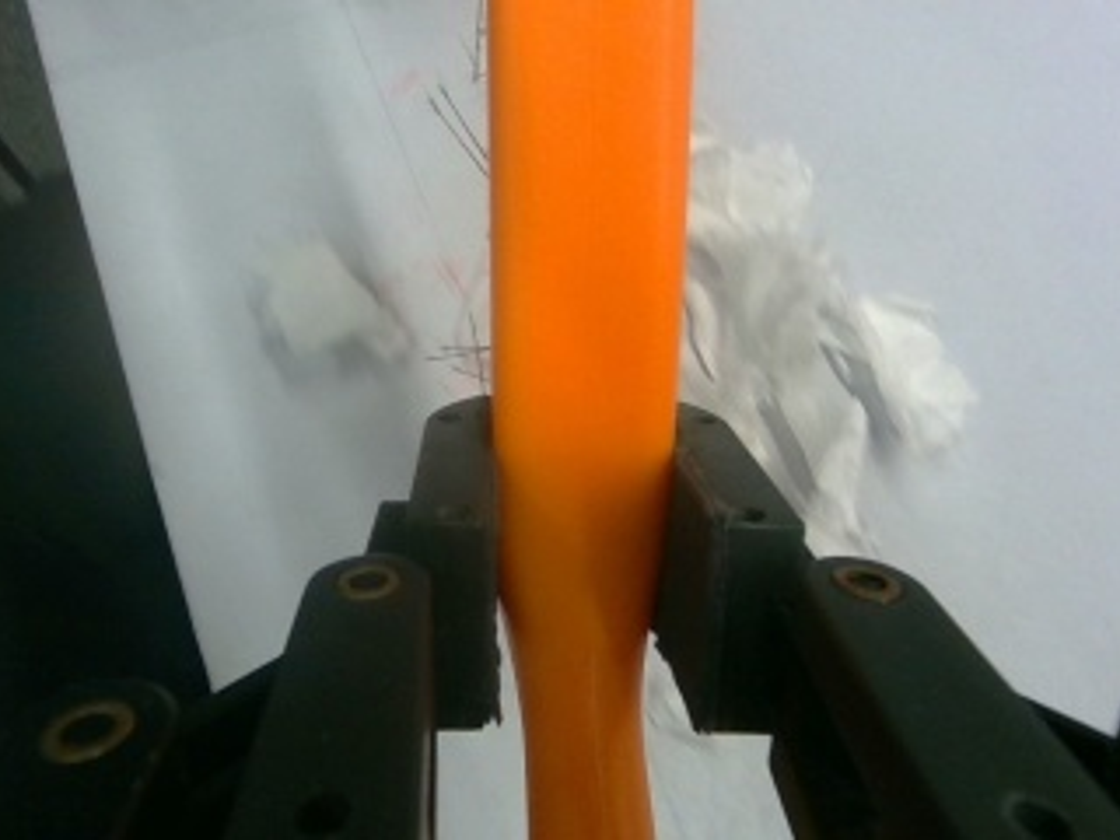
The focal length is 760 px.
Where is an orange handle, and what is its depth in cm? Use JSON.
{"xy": [589, 61], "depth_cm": 7.9}
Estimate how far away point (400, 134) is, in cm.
26.6
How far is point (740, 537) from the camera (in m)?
0.075
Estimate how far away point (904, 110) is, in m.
0.286
